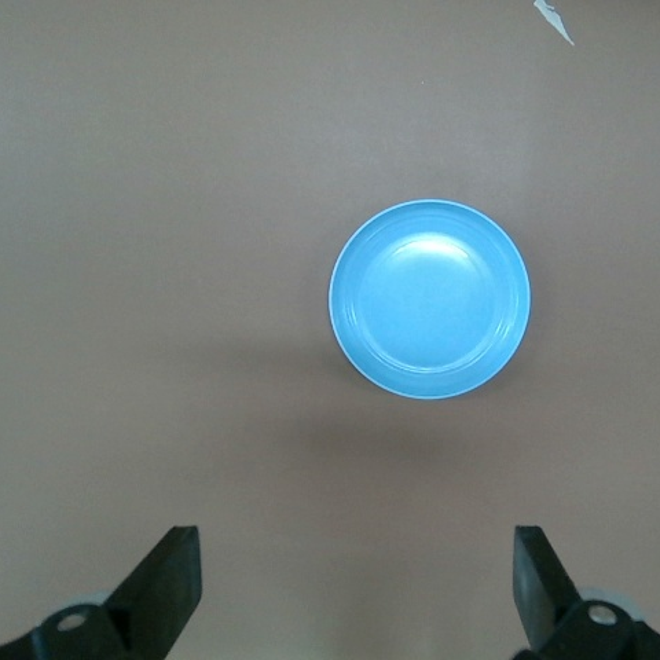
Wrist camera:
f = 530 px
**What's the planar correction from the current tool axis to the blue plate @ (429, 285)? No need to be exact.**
Right: 5 cm and up: 8 cm.

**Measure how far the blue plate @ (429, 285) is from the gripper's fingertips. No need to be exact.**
39 cm.

